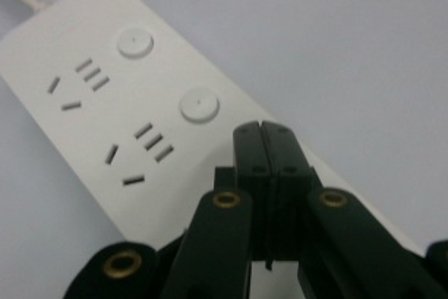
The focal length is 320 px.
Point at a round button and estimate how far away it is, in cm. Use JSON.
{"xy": [136, 43], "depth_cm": 13.2}
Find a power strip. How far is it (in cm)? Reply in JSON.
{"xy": [136, 107], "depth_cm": 12.3}
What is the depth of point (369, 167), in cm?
14.4
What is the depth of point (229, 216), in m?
0.070
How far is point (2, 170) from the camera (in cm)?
14.8
